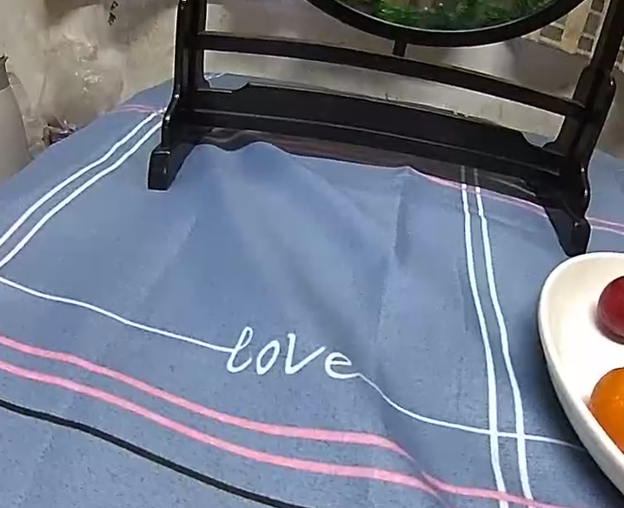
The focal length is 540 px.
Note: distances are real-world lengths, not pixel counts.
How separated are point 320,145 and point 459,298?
0.24m

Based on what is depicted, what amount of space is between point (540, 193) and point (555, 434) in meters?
0.31

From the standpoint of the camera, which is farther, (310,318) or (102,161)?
(102,161)

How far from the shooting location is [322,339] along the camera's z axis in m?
0.26

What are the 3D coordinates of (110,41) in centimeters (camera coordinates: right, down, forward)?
(-46.6, -51.2, 112.0)

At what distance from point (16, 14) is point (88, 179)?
3.579 ft

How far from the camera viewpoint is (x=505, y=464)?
8.57 inches

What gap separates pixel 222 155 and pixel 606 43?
33.8 centimetres

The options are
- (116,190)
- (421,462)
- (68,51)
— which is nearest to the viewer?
(421,462)

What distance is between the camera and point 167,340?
10.15 inches

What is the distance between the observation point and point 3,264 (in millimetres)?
286

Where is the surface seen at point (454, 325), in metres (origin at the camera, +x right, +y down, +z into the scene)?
(0.079, 0.039, 0.288)

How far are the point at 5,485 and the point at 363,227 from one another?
268 mm

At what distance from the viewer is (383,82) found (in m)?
1.08

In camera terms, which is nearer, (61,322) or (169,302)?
(61,322)

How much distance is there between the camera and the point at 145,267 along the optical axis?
31.0 cm

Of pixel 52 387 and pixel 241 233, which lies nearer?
pixel 52 387

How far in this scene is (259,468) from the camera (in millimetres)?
202

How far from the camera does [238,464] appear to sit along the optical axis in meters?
0.20

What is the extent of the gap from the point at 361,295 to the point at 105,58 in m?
1.10

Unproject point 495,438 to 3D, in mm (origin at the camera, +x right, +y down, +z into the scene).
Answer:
(86, 85, 229)

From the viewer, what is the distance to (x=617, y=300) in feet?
0.94

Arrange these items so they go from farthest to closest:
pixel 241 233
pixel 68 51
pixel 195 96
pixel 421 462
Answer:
1. pixel 68 51
2. pixel 195 96
3. pixel 241 233
4. pixel 421 462
